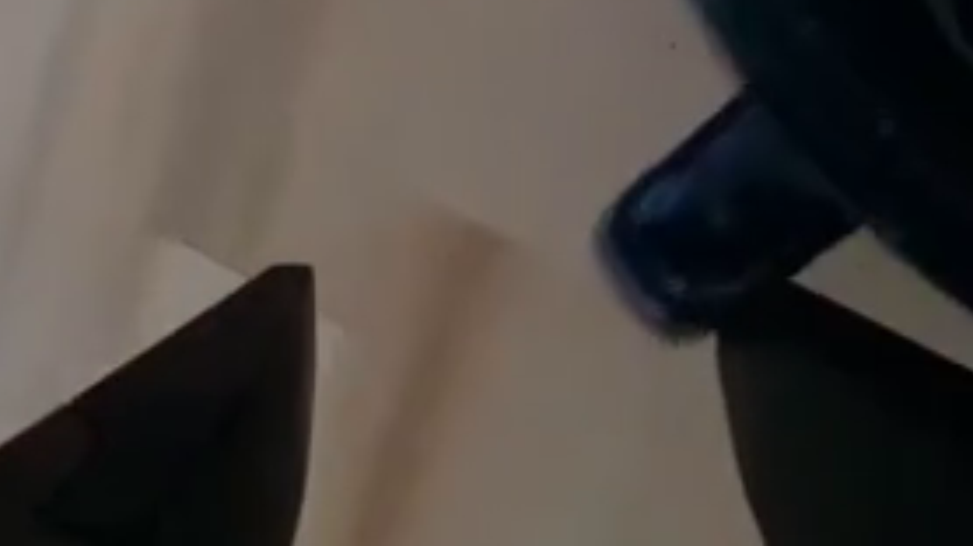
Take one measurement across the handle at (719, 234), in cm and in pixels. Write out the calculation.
Actual size ≈ 1.4 cm
Edge pixels: (661, 161), (764, 290)
Size in the image = √((764 - 661)² + (290 - 161)²) = 165 px
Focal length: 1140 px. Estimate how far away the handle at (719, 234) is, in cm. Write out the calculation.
Distance from the camera = focal length · actual size / size in the image = 1140 · 1.4 / 165 = 9.7 cm
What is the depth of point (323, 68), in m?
0.191
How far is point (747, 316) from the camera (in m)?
0.099
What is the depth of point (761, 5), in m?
0.078
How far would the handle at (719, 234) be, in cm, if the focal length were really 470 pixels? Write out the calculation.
Distance from the camera = focal length · actual size / size in the image = 470 · 1.4 / 165 = 4.0 cm
